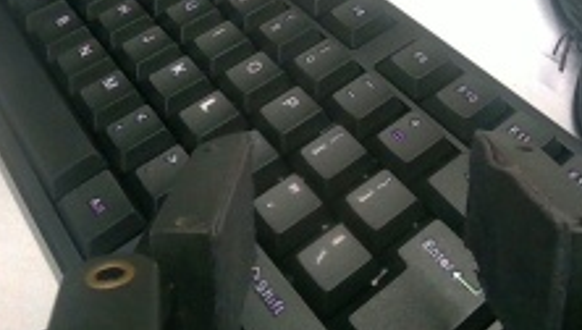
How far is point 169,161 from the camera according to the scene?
15.5 centimetres

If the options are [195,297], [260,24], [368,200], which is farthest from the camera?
[260,24]

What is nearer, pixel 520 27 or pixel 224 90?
pixel 224 90

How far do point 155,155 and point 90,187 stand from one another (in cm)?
1.9

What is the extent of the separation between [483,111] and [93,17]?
0.436ft

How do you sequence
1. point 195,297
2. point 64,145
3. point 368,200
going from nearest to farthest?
point 195,297, point 368,200, point 64,145

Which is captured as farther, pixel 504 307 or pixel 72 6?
pixel 72 6

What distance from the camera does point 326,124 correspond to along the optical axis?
6.30 inches

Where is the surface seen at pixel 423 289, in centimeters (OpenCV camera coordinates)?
(3.0, 2.8, 12.8)

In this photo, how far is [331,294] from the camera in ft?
0.428

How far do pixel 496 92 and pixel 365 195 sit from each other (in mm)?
50

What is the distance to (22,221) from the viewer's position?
0.172 meters

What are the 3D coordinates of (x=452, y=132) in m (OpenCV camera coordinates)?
(0.045, -0.009, 0.156)

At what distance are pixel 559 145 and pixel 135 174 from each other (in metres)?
0.113

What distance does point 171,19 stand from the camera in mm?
188

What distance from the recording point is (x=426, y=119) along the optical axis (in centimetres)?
15.6

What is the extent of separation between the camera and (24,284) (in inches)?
6.33

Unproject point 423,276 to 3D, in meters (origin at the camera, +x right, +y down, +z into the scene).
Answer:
(0.030, 0.025, 0.130)

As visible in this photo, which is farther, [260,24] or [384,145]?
[260,24]

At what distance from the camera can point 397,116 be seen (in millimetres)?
159

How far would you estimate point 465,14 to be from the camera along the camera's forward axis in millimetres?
211

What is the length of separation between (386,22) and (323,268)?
8.7 cm

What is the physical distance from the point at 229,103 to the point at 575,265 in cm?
11.4
